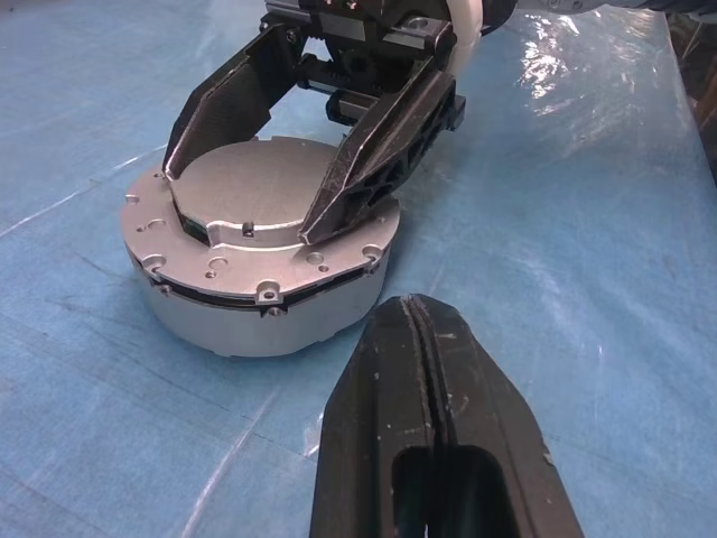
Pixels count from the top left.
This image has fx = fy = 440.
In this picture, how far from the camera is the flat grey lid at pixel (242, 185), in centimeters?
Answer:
13.9
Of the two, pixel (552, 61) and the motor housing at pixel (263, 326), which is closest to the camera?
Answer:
motor housing at pixel (263, 326)
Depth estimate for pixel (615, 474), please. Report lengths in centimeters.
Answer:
13.4
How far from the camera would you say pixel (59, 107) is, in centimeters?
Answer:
26.8
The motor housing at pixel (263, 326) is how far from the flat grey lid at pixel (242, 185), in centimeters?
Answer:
4.6
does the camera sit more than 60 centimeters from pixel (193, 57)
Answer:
No.
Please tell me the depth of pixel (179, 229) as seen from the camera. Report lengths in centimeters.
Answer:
13.5
